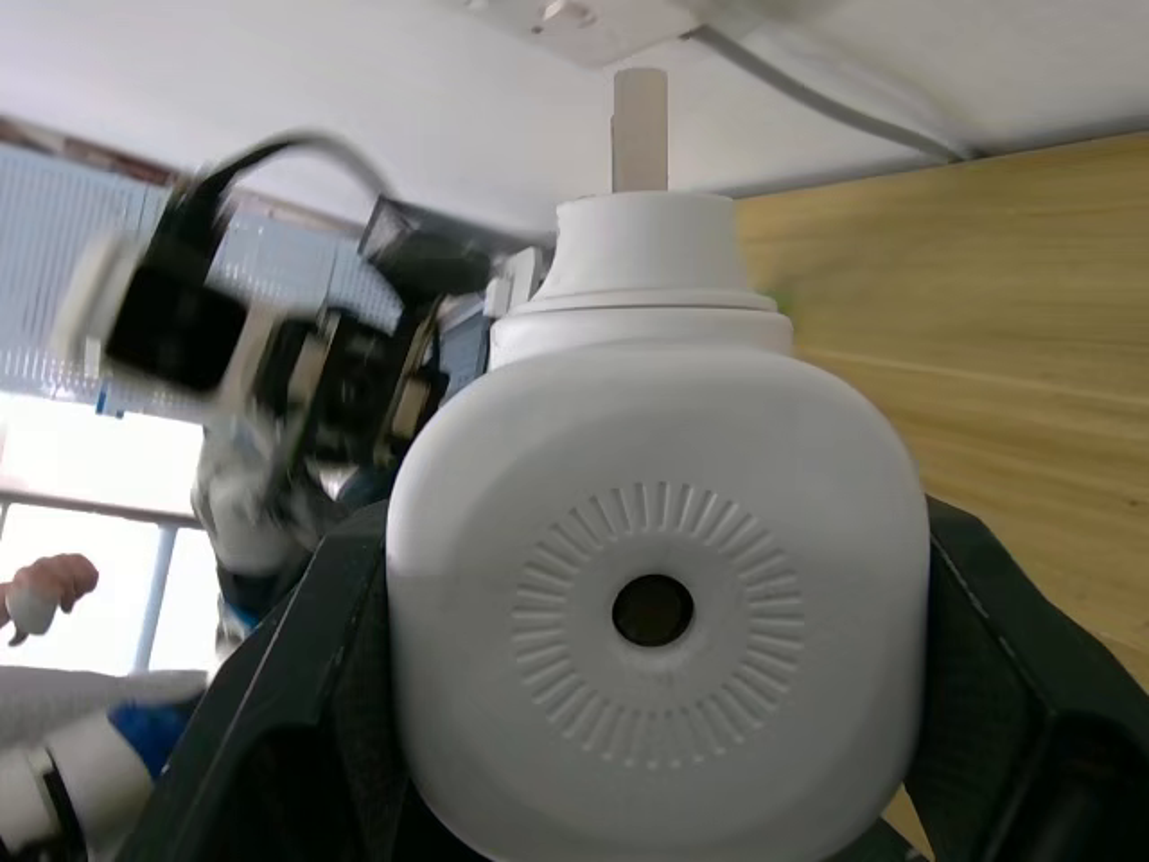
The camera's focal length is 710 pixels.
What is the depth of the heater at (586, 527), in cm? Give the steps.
Real span ≈ 5.5 cm
Edges: (390, 527), (927, 527)
Apparent span = 927 - 390 = 537 px
Distance from the camera = focal length * real span / apparent span = 710 * 5.5 / 537 = 7.3 cm
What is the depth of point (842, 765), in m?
0.071
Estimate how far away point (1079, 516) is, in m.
0.274
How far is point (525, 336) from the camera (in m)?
0.078
